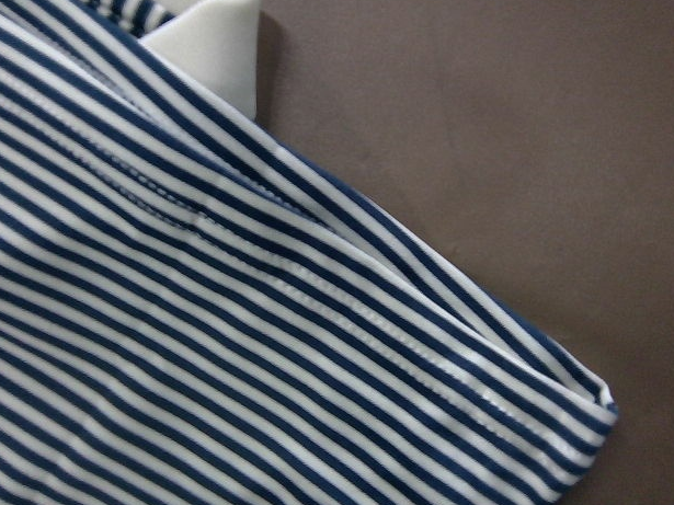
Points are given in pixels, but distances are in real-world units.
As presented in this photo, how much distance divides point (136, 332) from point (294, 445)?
0.054 m

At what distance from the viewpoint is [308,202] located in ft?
0.453

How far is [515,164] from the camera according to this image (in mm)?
143

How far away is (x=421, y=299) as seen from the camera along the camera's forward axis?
0.139m

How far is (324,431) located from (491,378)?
48mm

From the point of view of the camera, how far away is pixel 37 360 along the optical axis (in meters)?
0.143

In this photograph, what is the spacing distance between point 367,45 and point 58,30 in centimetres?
8.5

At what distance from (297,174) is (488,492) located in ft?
0.328

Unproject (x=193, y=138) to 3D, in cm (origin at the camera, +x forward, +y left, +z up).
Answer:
(13.5, 3.8, 3.0)

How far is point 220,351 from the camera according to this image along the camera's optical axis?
141 millimetres

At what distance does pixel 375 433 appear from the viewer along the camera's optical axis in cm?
13.9

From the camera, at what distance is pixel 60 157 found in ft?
0.450

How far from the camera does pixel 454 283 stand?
0.140 metres

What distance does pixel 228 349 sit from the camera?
0.463 feet

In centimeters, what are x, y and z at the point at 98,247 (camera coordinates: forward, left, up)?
(13.7, 6.5, 0.1)

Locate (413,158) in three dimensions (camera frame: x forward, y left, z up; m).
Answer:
(0.144, -0.022, 0.027)

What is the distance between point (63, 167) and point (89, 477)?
3.41 inches

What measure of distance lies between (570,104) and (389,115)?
2.00 inches
